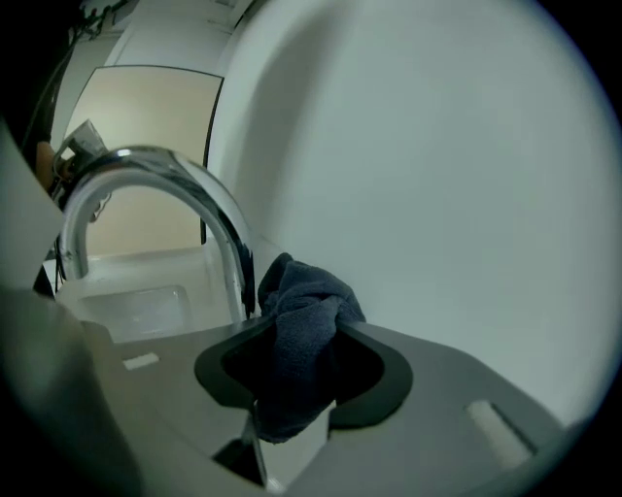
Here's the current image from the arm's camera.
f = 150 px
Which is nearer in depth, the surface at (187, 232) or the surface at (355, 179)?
The surface at (355, 179)
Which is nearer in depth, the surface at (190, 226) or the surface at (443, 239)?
The surface at (443, 239)
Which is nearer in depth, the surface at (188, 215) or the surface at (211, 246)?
The surface at (211, 246)
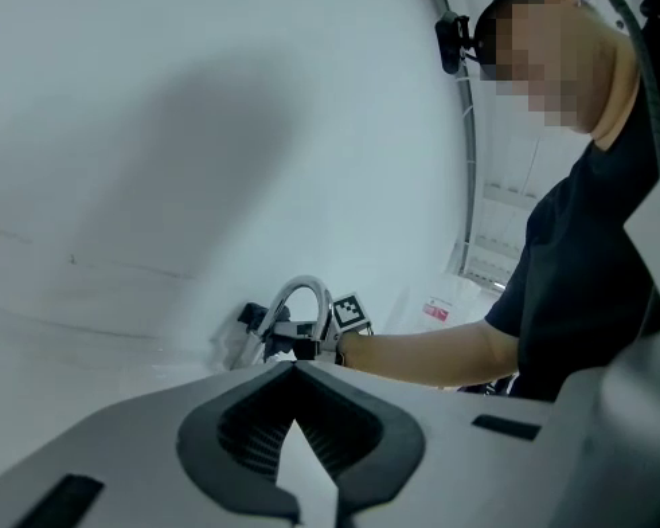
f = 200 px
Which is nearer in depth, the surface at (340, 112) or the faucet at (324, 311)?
The faucet at (324, 311)
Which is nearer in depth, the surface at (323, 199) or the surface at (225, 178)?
The surface at (225, 178)
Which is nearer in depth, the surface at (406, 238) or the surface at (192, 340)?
The surface at (192, 340)
